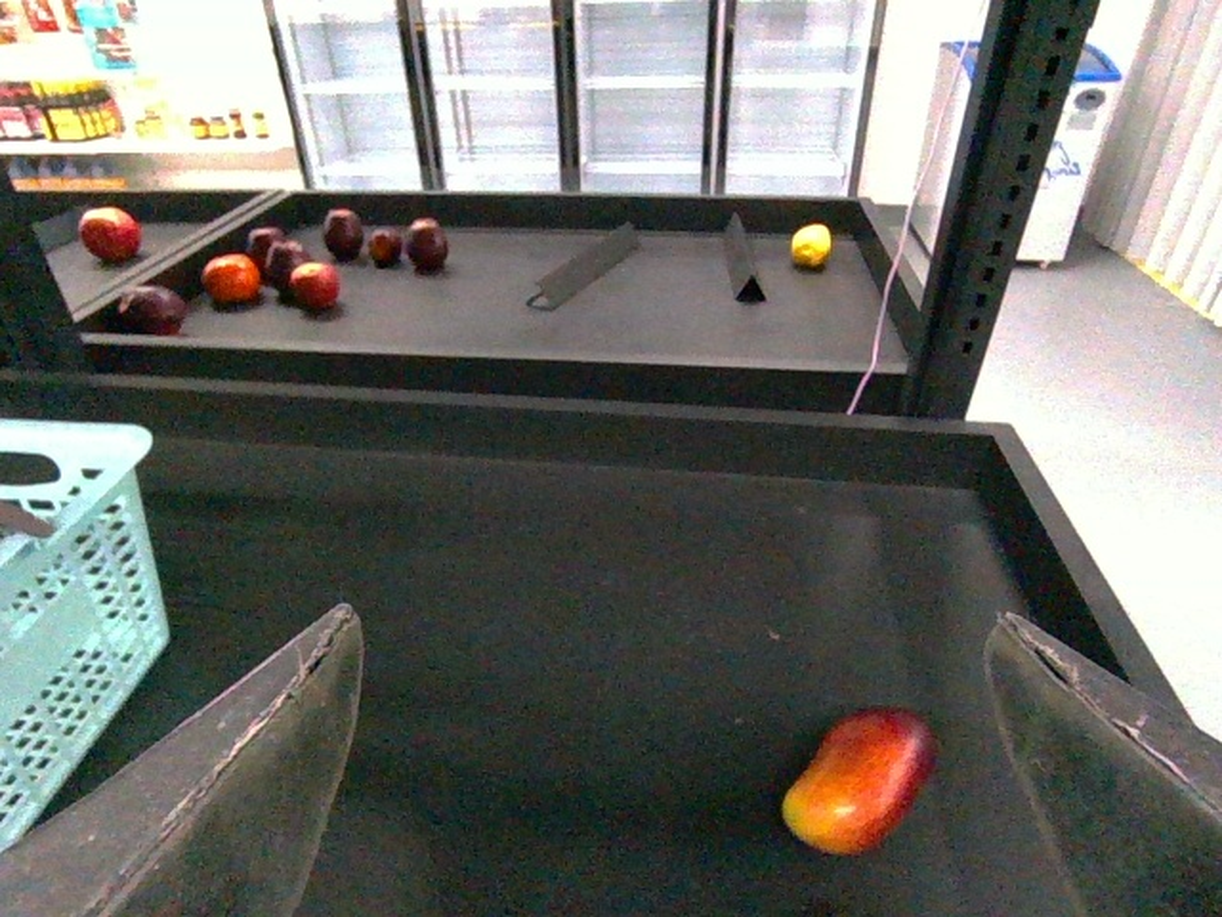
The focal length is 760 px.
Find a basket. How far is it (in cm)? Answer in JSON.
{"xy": [83, 612], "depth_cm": 51.2}
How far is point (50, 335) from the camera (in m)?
0.902
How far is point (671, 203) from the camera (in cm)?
145.8
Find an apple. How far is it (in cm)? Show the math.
Position in the image: (107, 230)
Edges: (109, 207), (109, 262)
Apparent size = 262 - 207 = 55 px
True size ≈ 10.1 cm
Depth = focal length × true size / apparent size = 760 × 10.1 / 55 = 139.6 cm
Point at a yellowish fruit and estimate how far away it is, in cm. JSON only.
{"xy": [812, 239], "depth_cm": 129.2}
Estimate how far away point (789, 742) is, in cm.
53.9
